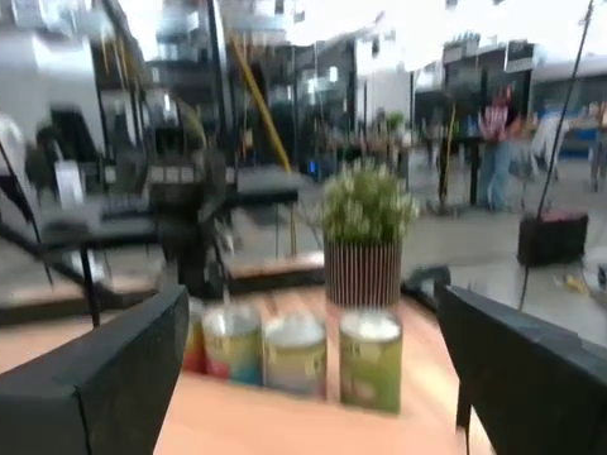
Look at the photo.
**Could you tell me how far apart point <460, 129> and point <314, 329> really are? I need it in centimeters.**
458.5 cm

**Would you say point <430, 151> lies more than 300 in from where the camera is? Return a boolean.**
False

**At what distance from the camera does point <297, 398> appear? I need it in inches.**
15.6 in

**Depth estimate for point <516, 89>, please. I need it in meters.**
4.371 m

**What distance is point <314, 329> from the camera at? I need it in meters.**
0.424 m

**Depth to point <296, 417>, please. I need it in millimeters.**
369 mm

